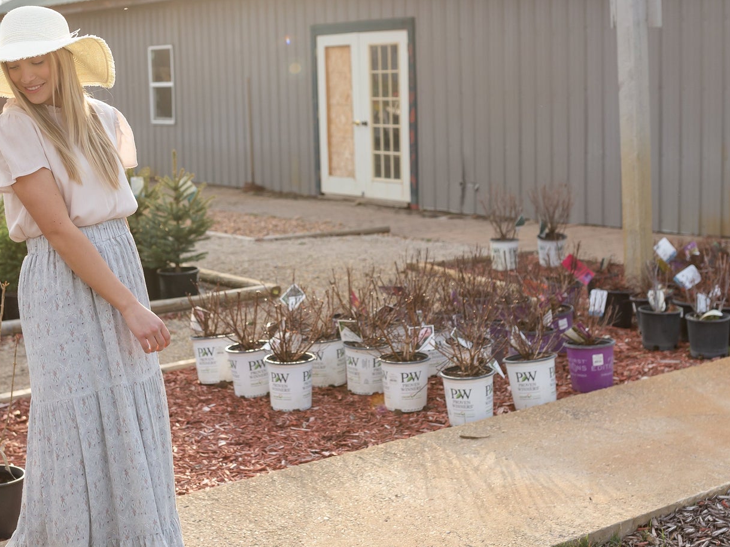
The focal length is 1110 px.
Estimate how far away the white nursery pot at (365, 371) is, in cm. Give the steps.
Edge pixels: (360, 344), (364, 394)
Real span ≈ 24.0 cm
Span in the image = √((364 − 360)² + (394 − 344)²) = 50 px
Distance = focal length × real span / span in the image = 1110 × 24.0 / 50 = 532.8 cm
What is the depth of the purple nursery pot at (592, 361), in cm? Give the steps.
Edge pixels: (613, 340), (574, 390)
Real span ≈ 29.7 cm
Span in the image = √((613 − 574)² + (390 − 340)²) = 63 px
Distance = focal length × real span / span in the image = 1110 × 29.7 / 63 = 523.3 cm
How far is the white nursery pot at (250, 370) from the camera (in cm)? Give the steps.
Edge pixels: (247, 350), (247, 398)
Real span ≈ 22.8 cm
Span in the image = 398 − 350 = 48 px
Distance = focal length × real span / span in the image = 1110 × 22.8 / 48 = 527.2 cm
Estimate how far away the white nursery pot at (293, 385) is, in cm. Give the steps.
Edge pixels: (273, 355), (273, 409)
Real span ≈ 24.6 cm
Span in the image = 409 − 355 = 54 px
Distance = focal length × real span / span in the image = 1110 × 24.6 / 54 = 505.7 cm
